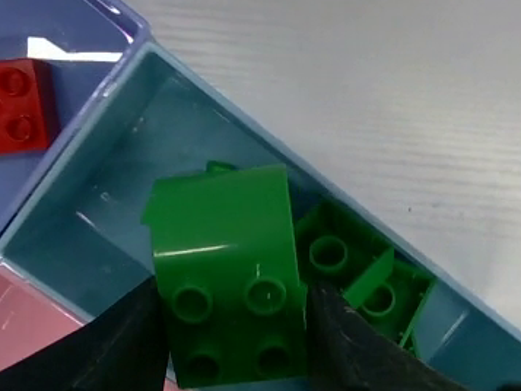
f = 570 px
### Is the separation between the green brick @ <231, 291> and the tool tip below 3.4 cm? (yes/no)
yes

